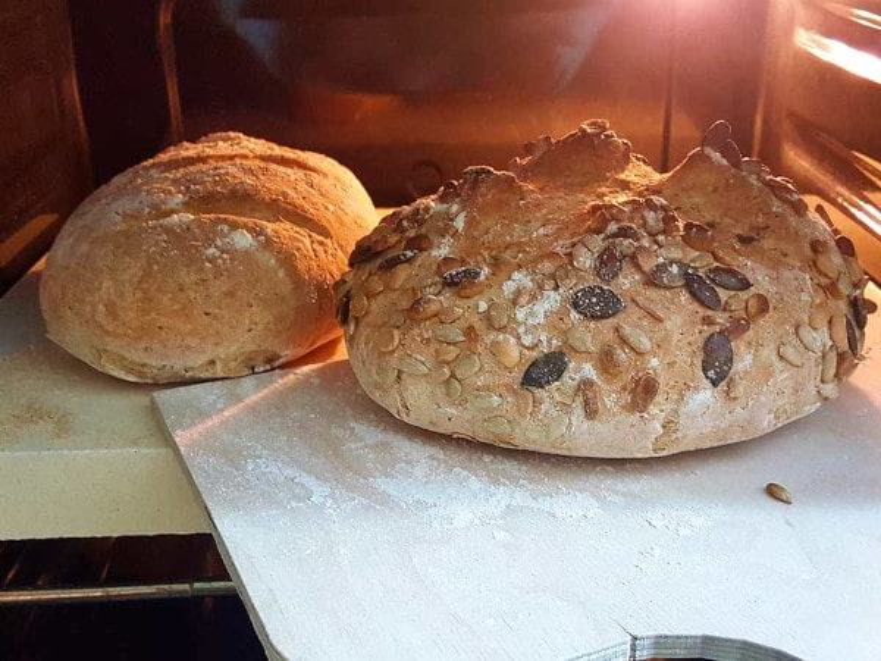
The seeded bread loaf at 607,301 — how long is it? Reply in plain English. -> 0.180 m.
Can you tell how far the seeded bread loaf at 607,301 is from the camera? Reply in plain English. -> The depth is 0.511 m.
